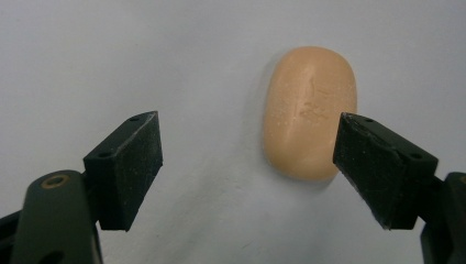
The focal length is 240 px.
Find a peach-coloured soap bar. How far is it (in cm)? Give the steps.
Location: (312, 83)
Edge pixels: (298, 177), (321, 47)
Size in the image = sqrt((321 - 298)^2 + (177 - 47)^2) = 132 px
True size: about 9.0 cm
Distance = focal length * true size / size in the image = 240 * 9.0 / 132 = 16.4 cm
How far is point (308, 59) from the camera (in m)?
0.158
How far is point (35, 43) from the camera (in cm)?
18.6
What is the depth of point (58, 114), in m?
0.170
